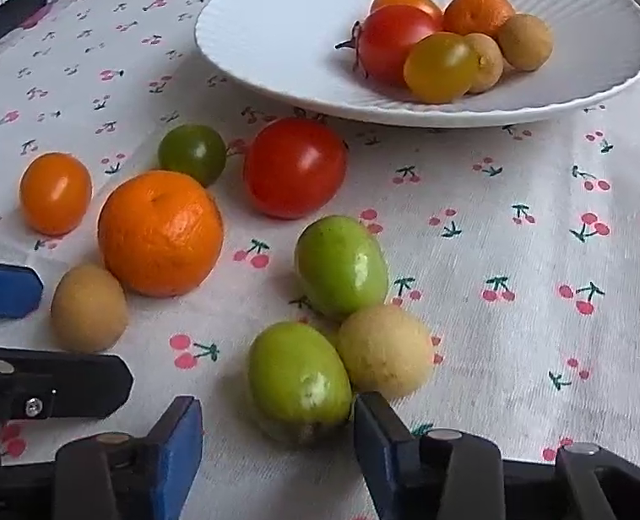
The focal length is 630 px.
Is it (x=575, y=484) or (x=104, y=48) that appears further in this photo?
(x=104, y=48)

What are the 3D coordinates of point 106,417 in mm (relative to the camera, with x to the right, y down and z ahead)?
(-60, 45, 167)

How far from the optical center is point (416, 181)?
239 millimetres

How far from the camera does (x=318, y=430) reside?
0.153m

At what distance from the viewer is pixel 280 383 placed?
15.4cm

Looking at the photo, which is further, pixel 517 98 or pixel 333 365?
pixel 517 98

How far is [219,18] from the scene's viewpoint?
278mm

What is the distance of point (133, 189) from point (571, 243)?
151mm

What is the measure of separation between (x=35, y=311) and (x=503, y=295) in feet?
0.517

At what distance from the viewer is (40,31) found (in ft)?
1.328

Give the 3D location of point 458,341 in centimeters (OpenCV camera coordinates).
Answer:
(4.1, 2.4, 18.2)

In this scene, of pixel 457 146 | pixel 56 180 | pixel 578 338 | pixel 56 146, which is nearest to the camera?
pixel 578 338

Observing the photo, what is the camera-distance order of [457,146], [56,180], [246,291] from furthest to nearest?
[457,146]
[56,180]
[246,291]

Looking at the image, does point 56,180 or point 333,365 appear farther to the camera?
point 56,180

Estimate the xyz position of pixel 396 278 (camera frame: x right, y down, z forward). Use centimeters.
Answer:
(2.5, 0.6, 20.5)

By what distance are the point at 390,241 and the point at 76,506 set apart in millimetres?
159

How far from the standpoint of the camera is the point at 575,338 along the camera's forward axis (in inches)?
7.18

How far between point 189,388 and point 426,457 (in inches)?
3.72

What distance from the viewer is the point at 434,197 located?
0.757 ft

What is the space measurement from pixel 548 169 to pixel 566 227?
3.3 centimetres

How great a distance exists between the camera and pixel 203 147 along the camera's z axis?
23.8cm

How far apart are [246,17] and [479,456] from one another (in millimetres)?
254

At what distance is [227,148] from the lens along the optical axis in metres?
0.267
